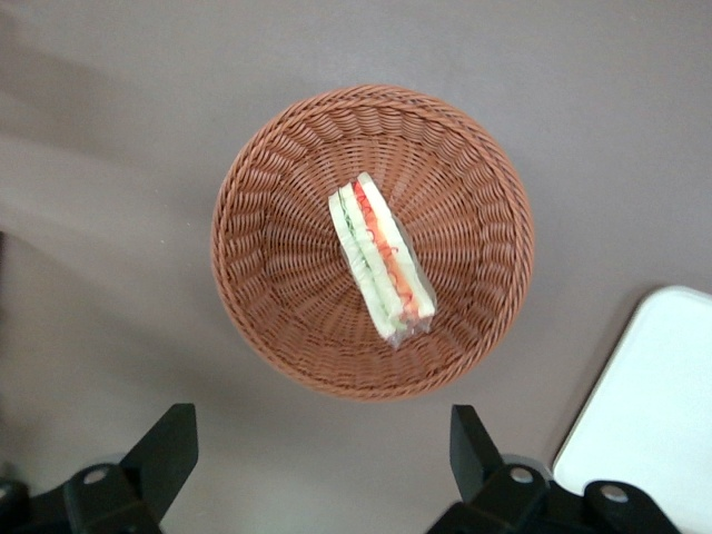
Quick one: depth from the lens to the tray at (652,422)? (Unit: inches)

18.7 inches

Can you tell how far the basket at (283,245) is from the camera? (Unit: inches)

17.3 inches

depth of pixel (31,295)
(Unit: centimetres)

48.3 centimetres

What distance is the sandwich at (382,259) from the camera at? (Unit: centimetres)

35.1 centimetres

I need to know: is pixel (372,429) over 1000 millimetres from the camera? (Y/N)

N

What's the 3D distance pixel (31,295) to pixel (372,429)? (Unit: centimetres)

41.6 centimetres

